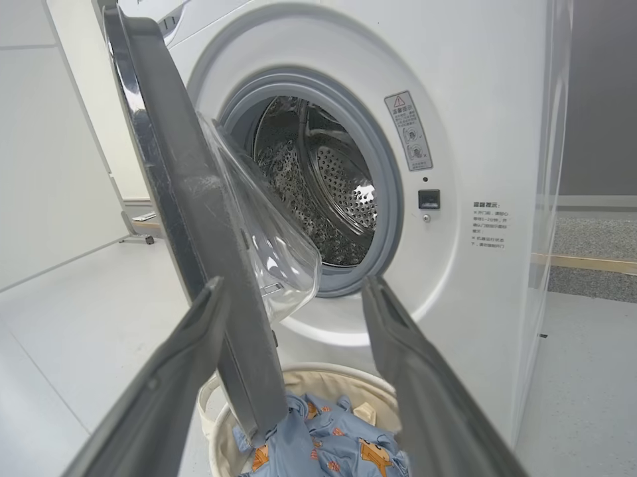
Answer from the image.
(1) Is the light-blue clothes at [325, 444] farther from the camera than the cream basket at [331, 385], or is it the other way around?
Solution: the cream basket
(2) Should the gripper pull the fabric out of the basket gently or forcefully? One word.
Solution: Gently
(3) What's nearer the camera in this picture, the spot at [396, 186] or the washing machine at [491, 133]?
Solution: the washing machine at [491, 133]
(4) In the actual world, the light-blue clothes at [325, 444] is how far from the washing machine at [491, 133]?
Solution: 389 millimetres
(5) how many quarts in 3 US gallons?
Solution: 3 US gallons is 12 quarts.
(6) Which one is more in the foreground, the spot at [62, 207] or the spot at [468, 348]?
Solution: the spot at [468, 348]
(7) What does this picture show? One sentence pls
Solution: A gripper's view of an open front-load washer with a basket of patterned blue fabric in front of it.
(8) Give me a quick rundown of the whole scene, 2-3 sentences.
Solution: A white front-loading washing machine stands on a pale floor with its door open and the metal drum visible. Below the opening is a cream basket holding light-blue fabric with orange patterns. Two dark gripper fingers reach in from the bottom of the frame.
